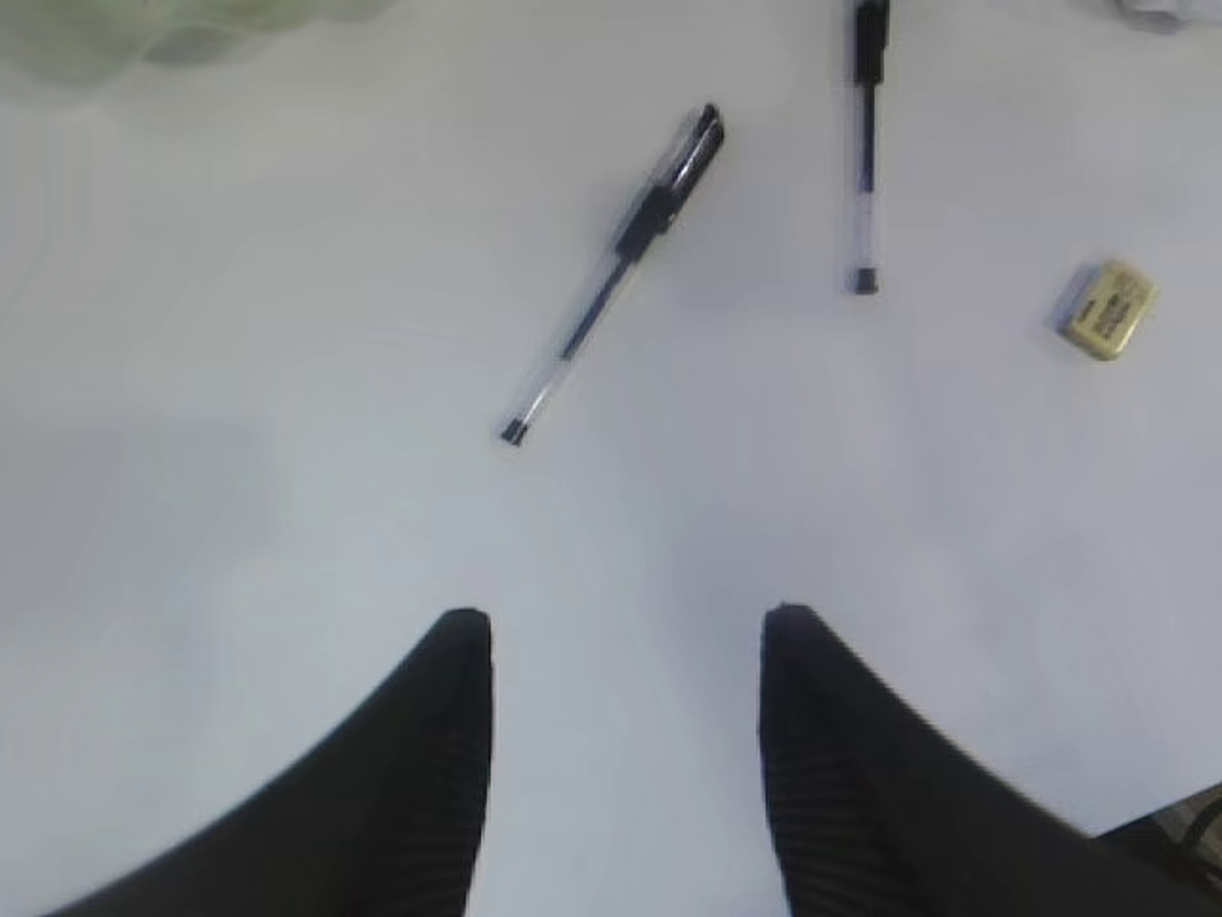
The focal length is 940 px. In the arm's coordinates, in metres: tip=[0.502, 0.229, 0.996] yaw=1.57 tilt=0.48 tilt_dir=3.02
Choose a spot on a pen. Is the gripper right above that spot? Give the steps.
Pen: pixel (680, 172)
Going straight down, the gripper lands at: (583, 580)
Gap right in the image ≈ 0.035 m
Gap up in the image ≈ 0.151 m
Image right, in the arm's axes = (cos(yaw), sin(yaw)) = (cos(1.57), sin(1.57)) = (0.001, 1.000)
Image up, in the arm's axes = (-sin(yaw), cos(yaw)) = (-1.000, 0.001)
Move = gap right · image right + gap up · image up = 0.035 · (0.001, 1.000) + 0.151 · (-1.000, 0.001) = (-0.151, 0.035) m
Target = tip + move = (0.502, 0.229) + (-0.151, 0.035) = (0.351, 0.264) m
Distance to move = √((-0.151)² + 0.035²) = 0.155 m
Lined up (within 0.02 m)? 0.155 ≥ 0.02, so no
